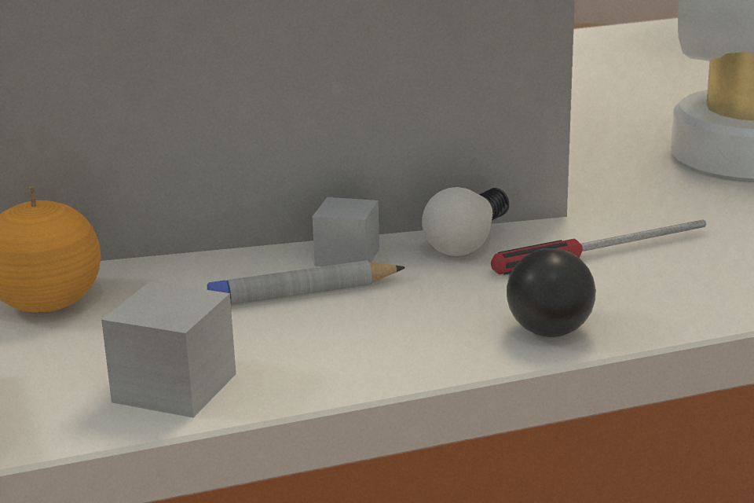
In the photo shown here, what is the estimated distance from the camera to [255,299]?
0.671 m

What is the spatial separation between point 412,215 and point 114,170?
0.171 m

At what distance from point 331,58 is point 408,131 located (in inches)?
2.42

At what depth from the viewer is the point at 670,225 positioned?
28.92 inches

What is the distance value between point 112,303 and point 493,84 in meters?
0.243

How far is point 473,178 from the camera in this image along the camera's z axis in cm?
75.2

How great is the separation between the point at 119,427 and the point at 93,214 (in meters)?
0.188

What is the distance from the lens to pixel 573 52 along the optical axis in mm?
1115

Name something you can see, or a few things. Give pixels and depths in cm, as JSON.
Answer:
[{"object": "bulb", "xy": [462, 218], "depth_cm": 70.1}, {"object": "ball", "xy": [550, 292], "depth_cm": 60.7}]

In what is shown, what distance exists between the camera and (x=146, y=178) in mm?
716

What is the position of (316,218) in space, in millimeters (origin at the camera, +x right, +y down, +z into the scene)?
(-33, -18, 704)

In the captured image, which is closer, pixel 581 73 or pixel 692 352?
pixel 692 352

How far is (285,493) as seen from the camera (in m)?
2.012

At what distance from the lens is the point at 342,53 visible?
709mm

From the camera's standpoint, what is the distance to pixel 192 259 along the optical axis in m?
0.728

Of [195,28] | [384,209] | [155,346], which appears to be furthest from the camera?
[384,209]

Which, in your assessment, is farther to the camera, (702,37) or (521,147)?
(702,37)

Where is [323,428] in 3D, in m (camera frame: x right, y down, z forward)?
(-0.024, 0.078, 0.574)
